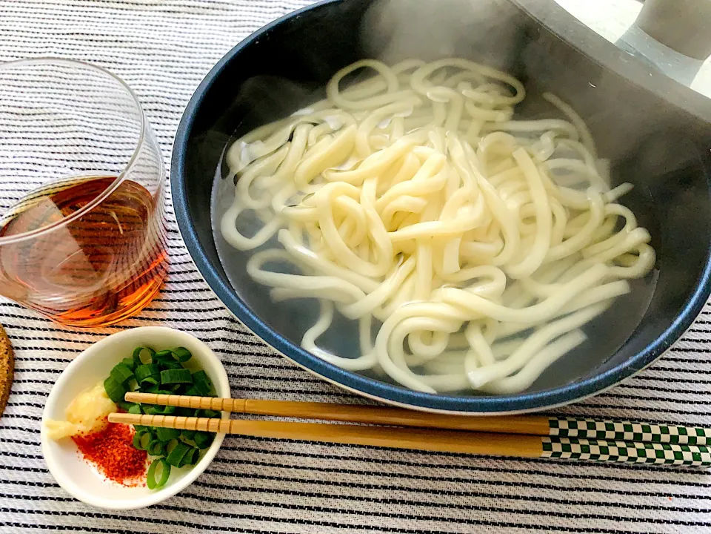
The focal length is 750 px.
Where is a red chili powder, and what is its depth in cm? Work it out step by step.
Position in the image: (115, 454)
Endpoints: (72, 436), (144, 476)
Apparent size = √((144 - 72)² + (476 - 436)²) = 82 px
True size ≈ 3.1 cm
Distance = focal length × true size / apparent size = 750 × 3.1 / 82 = 28.4 cm
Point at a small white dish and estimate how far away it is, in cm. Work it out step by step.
Position in the image: (98, 372)
Endpoints: (78, 498), (169, 328)
Apparent size = √((169 - 78)² + (498 - 328)²) = 193 px
True size ≈ 7.3 cm
Distance = focal length × true size / apparent size = 750 × 7.3 / 193 = 28.4 cm
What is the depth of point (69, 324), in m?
0.319
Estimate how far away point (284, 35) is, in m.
0.334
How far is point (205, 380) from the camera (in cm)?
29.3
